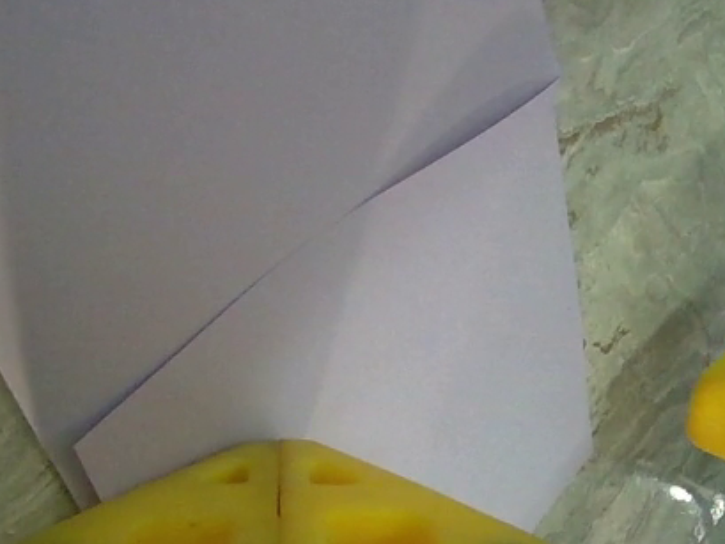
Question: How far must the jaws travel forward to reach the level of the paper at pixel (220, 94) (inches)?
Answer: 0.3

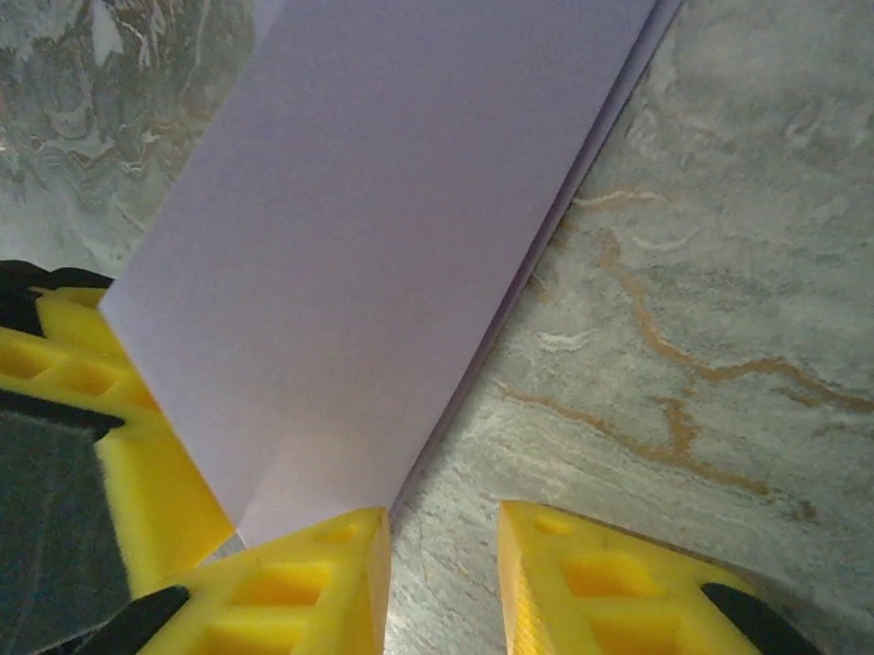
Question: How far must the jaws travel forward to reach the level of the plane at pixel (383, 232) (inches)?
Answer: 0.8

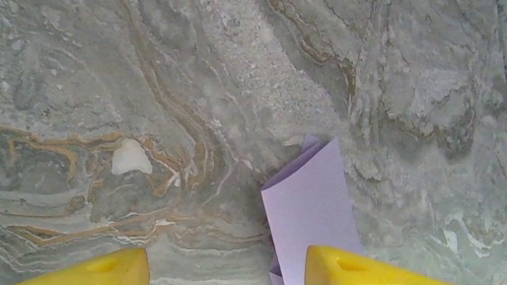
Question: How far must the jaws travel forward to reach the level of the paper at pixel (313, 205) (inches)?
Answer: 5.8

